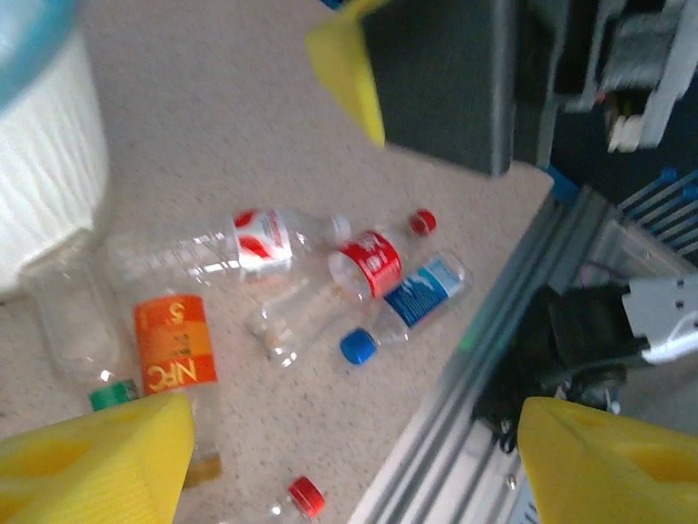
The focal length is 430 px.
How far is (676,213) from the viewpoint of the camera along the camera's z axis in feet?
1.98

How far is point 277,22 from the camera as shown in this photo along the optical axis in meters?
0.62

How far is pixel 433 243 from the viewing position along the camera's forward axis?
529mm

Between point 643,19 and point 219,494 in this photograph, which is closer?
point 643,19

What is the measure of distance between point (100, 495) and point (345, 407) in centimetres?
37.1

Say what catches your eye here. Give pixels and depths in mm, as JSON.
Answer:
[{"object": "red-labelled", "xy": [371, 261], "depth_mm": 422}]

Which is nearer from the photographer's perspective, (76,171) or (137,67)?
(76,171)

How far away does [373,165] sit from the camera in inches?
21.94

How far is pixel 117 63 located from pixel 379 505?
569 mm

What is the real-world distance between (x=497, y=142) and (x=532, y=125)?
1.1 cm

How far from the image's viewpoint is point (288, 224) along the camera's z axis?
0.41 meters

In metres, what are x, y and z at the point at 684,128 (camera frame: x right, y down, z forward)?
(0.416, -0.166, 0.529)

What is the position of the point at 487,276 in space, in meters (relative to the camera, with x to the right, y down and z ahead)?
(0.170, 0.018, 0.530)

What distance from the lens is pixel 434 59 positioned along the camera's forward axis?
0.334 feet

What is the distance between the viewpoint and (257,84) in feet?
1.85

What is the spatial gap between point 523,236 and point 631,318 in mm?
239

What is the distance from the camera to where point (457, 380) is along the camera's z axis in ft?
1.52

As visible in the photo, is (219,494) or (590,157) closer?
(219,494)
